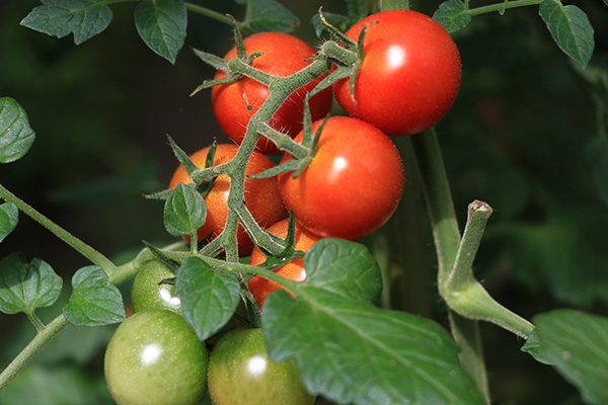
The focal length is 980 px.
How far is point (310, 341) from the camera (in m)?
0.229
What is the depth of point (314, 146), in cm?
25.3
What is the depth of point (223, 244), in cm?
25.8
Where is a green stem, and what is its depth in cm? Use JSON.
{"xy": [448, 249], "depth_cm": 29.6}
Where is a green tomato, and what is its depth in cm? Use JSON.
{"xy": [154, 289], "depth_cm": 27.4}
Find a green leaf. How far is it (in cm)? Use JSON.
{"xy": [206, 296], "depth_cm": 24.2}
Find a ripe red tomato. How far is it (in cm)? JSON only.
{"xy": [402, 73], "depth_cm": 25.7}
